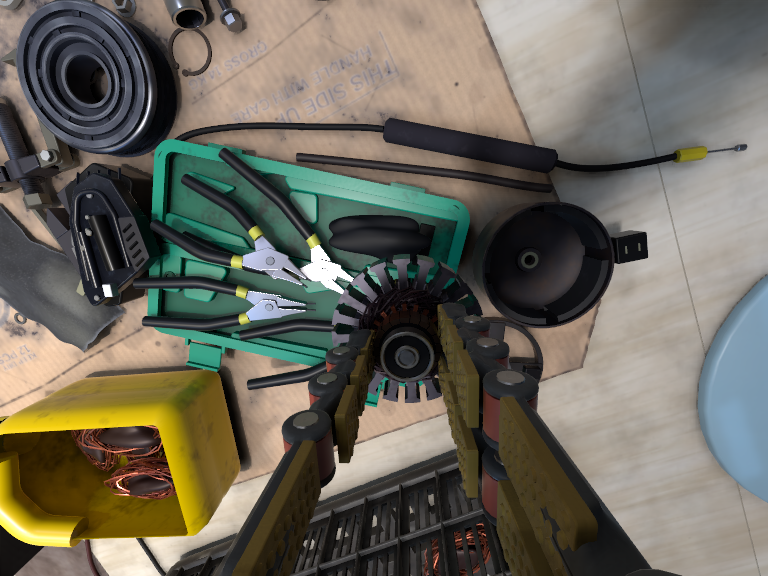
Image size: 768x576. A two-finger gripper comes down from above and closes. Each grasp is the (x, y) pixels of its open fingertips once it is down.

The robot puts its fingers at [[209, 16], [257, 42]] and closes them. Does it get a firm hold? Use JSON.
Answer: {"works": false, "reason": "blocked"}

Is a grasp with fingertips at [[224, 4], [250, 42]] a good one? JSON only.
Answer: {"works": true}

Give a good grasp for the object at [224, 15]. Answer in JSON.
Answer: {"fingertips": [[226, 5], [245, 43]]}

